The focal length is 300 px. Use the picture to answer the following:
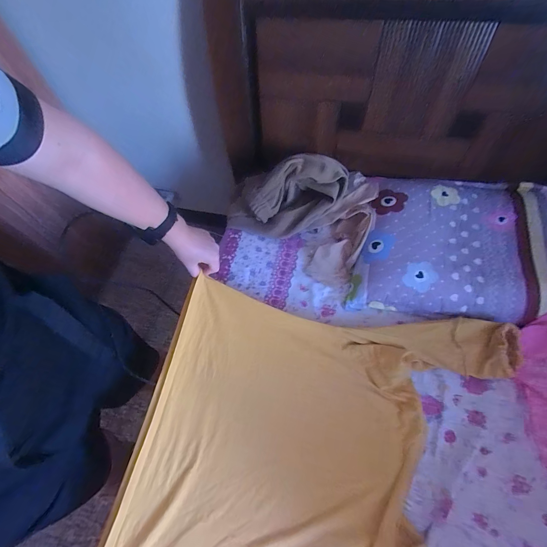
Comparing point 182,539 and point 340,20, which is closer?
point 182,539

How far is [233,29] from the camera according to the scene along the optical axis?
82.6 cm

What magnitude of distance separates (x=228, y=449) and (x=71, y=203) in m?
0.62

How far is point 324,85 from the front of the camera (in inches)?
33.79

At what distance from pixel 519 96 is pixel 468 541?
93.4cm

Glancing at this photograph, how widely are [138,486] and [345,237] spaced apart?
0.73 meters

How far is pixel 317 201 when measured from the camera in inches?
33.48

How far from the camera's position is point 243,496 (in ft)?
1.85

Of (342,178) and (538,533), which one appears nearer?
(538,533)

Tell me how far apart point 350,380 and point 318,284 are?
0.26 metres

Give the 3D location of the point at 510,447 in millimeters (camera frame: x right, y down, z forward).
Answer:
(475, 349, 598)

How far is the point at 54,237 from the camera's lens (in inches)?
26.64

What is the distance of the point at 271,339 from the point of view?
692 mm

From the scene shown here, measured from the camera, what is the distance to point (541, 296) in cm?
68.5

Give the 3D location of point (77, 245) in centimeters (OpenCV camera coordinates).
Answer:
(-46.2, -6.6, 70.0)

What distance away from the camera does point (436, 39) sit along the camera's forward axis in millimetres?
667

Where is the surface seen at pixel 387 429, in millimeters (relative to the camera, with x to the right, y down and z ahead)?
(243, 334, 634)

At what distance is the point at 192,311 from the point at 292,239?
1.247 feet

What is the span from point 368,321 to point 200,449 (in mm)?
480

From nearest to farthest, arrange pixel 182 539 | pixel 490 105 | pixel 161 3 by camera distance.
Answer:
1. pixel 182 539
2. pixel 490 105
3. pixel 161 3

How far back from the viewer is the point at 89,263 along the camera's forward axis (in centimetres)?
72.1

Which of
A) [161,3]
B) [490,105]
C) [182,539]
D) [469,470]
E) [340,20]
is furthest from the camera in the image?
[161,3]
